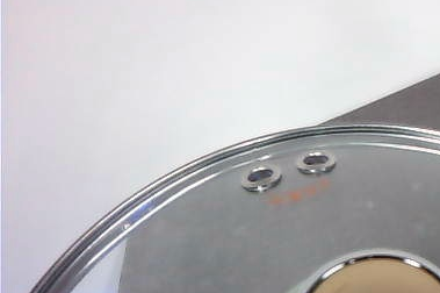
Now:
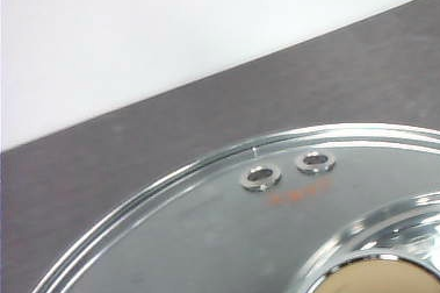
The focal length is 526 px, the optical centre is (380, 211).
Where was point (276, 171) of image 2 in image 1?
moved
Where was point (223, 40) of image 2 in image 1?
[430, 51]
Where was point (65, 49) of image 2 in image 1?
[307, 68]
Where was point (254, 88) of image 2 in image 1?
out of view
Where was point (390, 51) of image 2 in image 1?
out of view
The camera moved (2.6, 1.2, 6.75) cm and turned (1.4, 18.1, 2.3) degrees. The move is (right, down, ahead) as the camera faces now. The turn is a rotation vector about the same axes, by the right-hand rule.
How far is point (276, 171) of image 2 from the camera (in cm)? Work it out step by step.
In image 1: it moved, so can't triangulate
Estimated depth ≈ 19.0 cm
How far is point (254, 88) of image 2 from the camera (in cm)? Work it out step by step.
In image 1: out of view, so can't triangulate
Estimated depth ≈ 71.2 cm
